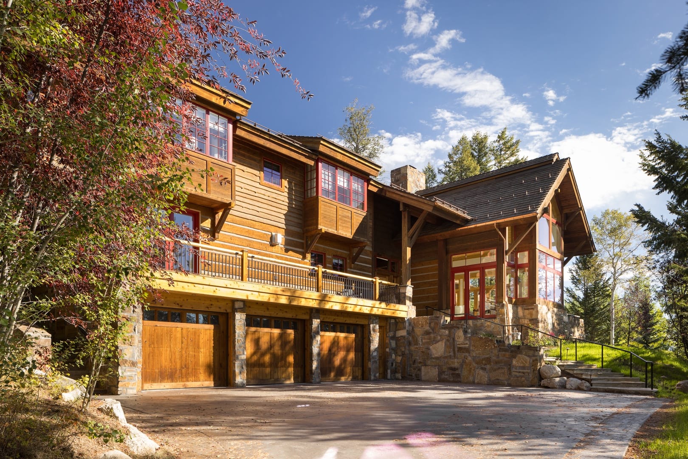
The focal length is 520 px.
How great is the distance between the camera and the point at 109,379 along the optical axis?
11.1 metres

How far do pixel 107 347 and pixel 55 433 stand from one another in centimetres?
96

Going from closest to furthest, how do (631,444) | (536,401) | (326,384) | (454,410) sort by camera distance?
(631,444), (454,410), (536,401), (326,384)

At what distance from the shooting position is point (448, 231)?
2066 centimetres

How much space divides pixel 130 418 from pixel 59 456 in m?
2.77

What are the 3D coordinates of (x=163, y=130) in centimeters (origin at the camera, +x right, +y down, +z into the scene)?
(-209, -114, 606)

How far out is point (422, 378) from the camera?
712 inches

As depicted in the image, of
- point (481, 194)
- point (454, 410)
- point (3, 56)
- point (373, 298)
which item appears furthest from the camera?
point (481, 194)

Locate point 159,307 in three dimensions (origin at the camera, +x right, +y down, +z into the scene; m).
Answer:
(-4.56, 1.92, 12.92)

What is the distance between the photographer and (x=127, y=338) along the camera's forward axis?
601cm

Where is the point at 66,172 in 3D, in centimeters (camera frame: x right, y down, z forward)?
(-286, -58, 538)

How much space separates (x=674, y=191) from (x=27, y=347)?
822 inches

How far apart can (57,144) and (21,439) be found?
2729 millimetres

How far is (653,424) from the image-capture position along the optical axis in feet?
27.2

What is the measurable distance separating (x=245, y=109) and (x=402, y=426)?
10670mm

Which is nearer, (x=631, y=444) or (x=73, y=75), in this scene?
(x=73, y=75)

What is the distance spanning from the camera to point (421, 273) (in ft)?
73.0

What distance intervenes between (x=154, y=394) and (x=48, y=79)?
25.1 feet

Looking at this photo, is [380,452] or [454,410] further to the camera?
[454,410]

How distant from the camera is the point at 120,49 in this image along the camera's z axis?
5.84m

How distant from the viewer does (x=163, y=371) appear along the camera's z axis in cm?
1275

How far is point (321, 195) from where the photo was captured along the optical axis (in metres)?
18.2

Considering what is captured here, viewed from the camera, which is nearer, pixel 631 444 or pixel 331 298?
pixel 631 444
